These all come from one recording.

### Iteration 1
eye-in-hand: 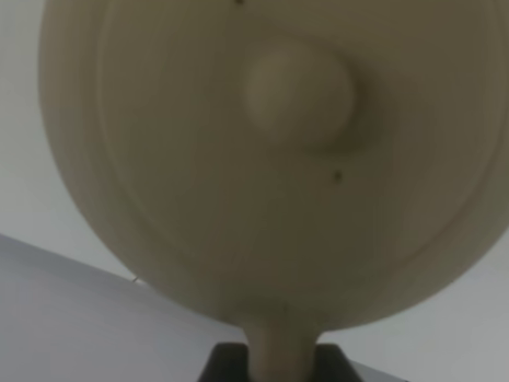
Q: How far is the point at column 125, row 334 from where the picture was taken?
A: Approximately 39.5 centimeters
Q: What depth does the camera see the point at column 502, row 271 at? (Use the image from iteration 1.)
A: Approximately 31.8 centimeters
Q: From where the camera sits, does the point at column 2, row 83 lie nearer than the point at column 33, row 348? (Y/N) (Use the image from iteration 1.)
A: Y

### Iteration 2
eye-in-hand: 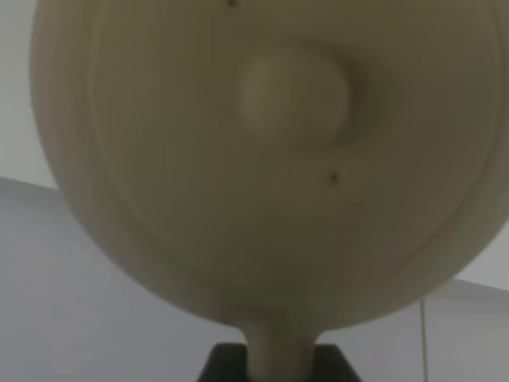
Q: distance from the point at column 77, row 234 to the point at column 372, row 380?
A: Approximately 20.1 centimeters

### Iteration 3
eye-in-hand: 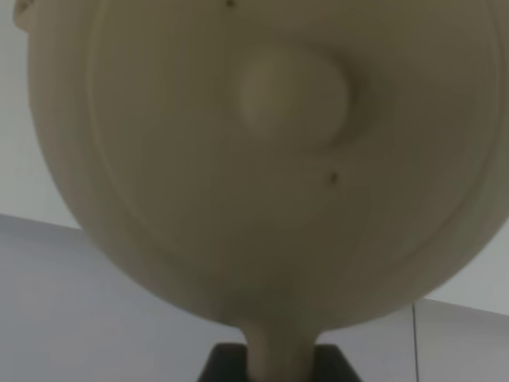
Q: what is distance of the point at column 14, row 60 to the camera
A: Approximately 27.8 centimeters

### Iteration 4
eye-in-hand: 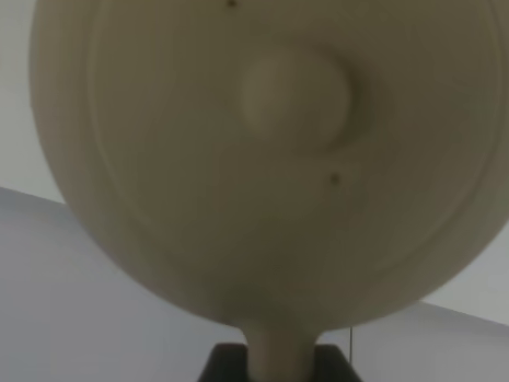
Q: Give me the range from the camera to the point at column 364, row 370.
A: Approximately 42.7 centimeters
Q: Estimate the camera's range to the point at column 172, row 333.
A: Approximately 43.6 centimeters
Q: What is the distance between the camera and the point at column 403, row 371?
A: Approximately 43.6 centimeters
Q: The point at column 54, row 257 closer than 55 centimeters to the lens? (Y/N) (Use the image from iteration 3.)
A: Y

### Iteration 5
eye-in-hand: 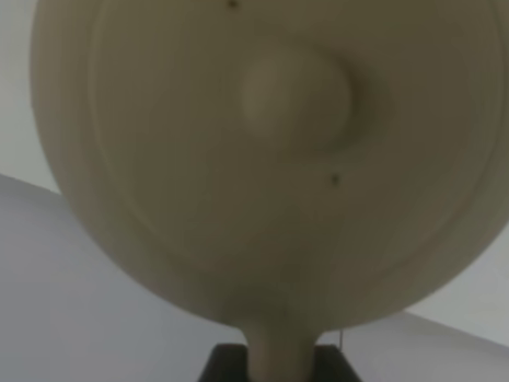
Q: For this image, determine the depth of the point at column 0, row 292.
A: Approximately 39.5 centimeters
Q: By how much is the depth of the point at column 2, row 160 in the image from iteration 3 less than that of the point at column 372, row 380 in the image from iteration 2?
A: 7.9 centimeters

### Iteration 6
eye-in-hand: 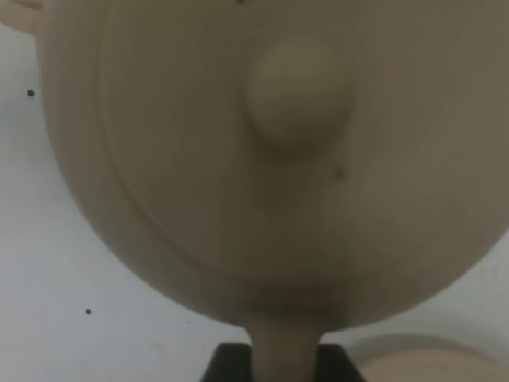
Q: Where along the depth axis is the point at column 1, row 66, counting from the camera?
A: Approximately 26.9 centimeters
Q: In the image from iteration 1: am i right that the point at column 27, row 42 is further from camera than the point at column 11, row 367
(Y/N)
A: N
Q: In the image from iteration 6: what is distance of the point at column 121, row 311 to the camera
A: Approximately 31.0 centimeters
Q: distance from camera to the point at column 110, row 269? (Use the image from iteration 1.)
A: Approximately 37.8 centimeters
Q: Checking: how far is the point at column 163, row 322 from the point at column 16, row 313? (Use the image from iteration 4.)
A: Approximately 8.9 centimeters
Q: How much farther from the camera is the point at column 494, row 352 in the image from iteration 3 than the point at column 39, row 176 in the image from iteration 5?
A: 6.5 centimeters
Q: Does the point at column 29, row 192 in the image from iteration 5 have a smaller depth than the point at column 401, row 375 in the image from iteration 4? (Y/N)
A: Y
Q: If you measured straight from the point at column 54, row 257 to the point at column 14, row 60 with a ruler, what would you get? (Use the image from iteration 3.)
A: Approximately 14.6 centimeters
